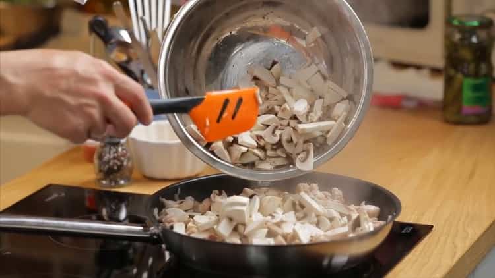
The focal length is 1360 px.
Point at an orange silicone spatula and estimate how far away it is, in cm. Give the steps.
Position in the image: (216, 112)
Edge pixels: (152, 108), (257, 112)
Size in pixels = sqrt((257 - 152)^2 + (112 - 108)^2) = 105 px
Actual size ≈ 11.6 cm
Depth = focal length * actual size / size in pixels = 1360 * 11.6 / 105 = 150.2 cm
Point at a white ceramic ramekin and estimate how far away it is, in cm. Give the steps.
Position in the image: (162, 153)
Edge pixels: (131, 133), (197, 174)
Size in pixels = sqrt((197 - 131)^2 + (174 - 133)^2) = 78 px
Actual size ≈ 10.6 cm
Depth = focal length * actual size / size in pixels = 1360 * 10.6 / 78 = 184.8 cm
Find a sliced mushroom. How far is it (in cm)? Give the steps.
Position in the image: (315, 126)
Edge pixels: (296, 129), (334, 124)
Size in pixels = sqrt((334 - 296)^2 + (129 - 124)^2) = 38 px
Actual size ≈ 4.6 cm
Depth = focal length * actual size / size in pixels = 1360 * 4.6 / 38 = 164.6 cm
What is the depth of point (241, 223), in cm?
149.9
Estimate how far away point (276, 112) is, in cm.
162.7
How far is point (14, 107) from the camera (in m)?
1.409
